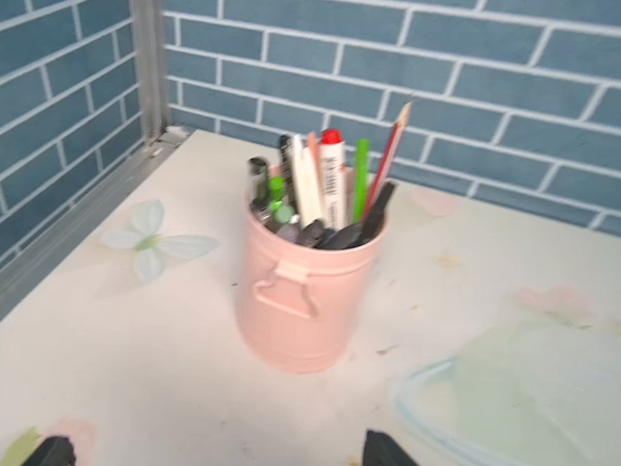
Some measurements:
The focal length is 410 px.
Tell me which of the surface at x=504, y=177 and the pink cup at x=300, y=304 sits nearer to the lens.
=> Pretty sure it's the pink cup at x=300, y=304.
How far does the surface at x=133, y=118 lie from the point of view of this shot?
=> Maybe 21.3 in.
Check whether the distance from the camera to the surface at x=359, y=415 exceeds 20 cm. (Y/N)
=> Y
